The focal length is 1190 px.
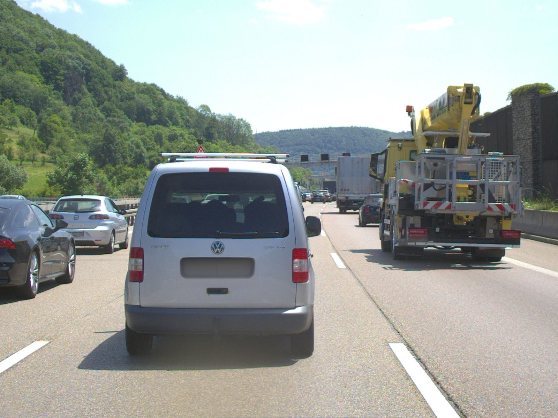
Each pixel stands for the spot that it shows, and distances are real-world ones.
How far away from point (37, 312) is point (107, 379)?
18.6 feet

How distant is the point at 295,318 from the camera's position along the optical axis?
10282mm

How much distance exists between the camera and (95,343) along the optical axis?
1219 cm

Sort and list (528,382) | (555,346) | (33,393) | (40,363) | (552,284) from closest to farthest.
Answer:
(33,393)
(528,382)
(40,363)
(555,346)
(552,284)

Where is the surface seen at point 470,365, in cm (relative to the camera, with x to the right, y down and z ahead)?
(168, 137, 1047)

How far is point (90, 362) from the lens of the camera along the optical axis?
10760 mm

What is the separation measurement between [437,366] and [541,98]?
4388 centimetres

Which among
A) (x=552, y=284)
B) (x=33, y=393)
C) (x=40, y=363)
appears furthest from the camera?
(x=552, y=284)

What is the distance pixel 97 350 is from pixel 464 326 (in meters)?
4.40

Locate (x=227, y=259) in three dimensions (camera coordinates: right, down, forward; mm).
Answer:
(-436, 425, 10119)

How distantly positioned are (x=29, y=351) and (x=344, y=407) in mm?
4120

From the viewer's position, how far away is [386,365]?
10.7m

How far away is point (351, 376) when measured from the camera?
1012 cm

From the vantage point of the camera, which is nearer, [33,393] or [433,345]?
[33,393]

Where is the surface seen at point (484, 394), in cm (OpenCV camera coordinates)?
(157, 140, 911)

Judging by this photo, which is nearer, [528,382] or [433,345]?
[528,382]

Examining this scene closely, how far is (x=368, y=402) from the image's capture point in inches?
345

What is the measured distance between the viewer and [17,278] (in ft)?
52.1

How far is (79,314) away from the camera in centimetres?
1505

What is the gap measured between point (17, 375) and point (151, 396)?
1.61m

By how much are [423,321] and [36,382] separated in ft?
19.1

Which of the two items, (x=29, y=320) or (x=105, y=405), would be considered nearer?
(x=105, y=405)

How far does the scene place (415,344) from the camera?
12.0 m
